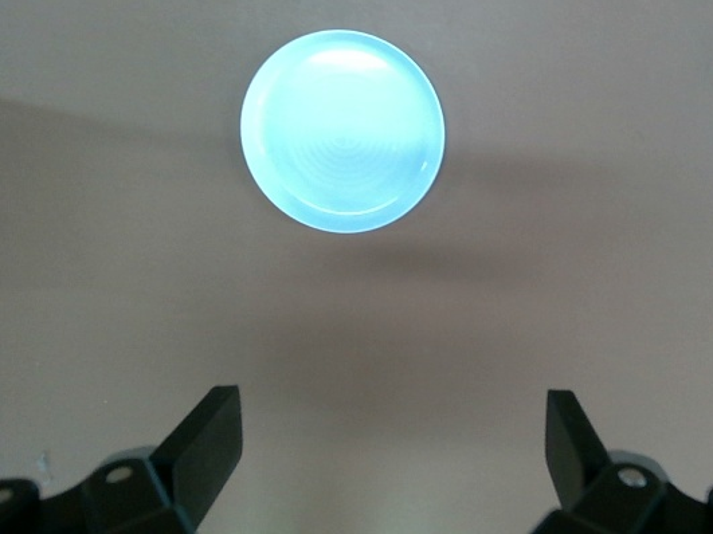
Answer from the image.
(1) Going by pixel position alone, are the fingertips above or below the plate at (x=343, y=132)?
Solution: The fingertips appear below the plate at (x=343, y=132) in the image.
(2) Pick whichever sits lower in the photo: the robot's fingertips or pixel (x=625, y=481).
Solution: In the photo, pixel (x=625, y=481) appears lower than the robot's fingertips.
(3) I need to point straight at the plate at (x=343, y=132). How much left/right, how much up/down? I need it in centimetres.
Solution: The offset is 7cm to the left and 10cm up.
